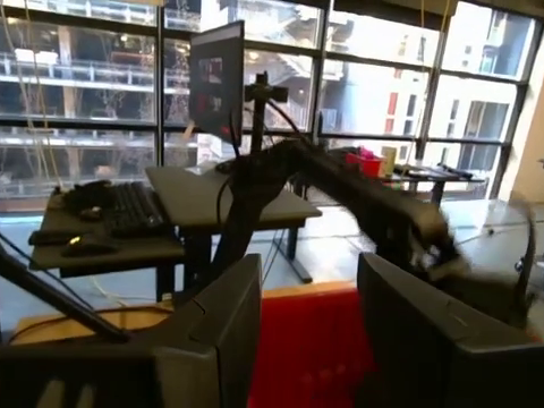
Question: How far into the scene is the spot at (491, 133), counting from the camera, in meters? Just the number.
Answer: 4.98

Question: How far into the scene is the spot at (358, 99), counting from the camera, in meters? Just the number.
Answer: 4.21

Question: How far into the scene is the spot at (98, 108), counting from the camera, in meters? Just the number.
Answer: 3.42

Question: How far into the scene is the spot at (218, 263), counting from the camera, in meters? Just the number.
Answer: 0.65

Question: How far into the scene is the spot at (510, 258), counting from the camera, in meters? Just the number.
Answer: 3.42

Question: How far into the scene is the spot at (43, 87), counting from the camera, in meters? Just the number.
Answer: 3.26

